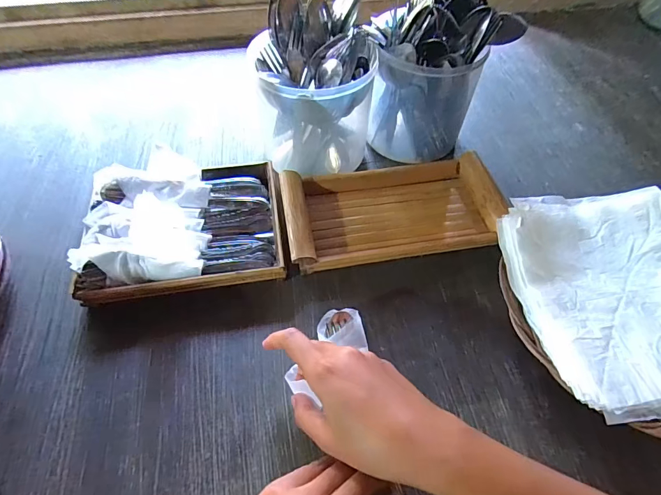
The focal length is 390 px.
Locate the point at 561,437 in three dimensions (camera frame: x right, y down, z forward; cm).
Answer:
(19.8, 16.3, 33.1)

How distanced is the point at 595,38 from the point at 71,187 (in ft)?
2.989

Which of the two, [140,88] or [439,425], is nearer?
[439,425]

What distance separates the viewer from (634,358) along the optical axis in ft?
1.107

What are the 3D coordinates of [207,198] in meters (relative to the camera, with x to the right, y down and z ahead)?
(-0.140, -0.055, 0.440)

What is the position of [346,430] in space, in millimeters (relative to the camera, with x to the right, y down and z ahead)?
(11, 121, 257)

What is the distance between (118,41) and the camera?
26.69 inches

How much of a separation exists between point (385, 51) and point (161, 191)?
292 millimetres

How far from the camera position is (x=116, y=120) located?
22.62 inches

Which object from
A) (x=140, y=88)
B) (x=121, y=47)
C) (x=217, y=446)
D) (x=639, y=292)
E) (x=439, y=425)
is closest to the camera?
(x=439, y=425)

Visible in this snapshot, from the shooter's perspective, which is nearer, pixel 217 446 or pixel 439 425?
pixel 439 425

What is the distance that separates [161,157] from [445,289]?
0.350 m

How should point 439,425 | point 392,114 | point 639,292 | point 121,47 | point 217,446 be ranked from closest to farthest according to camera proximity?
point 439,425
point 217,446
point 639,292
point 392,114
point 121,47

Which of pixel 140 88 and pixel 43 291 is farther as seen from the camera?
pixel 140 88

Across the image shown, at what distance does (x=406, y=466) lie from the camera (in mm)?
240

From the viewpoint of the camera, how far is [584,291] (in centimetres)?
37.8

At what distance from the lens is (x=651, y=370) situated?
1.085 feet

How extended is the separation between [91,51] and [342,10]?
516 millimetres

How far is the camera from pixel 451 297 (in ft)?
1.339

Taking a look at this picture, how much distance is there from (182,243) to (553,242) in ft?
1.257

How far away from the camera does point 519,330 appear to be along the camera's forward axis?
356mm

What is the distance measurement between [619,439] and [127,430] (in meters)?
0.414

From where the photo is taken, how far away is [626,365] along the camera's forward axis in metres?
0.332
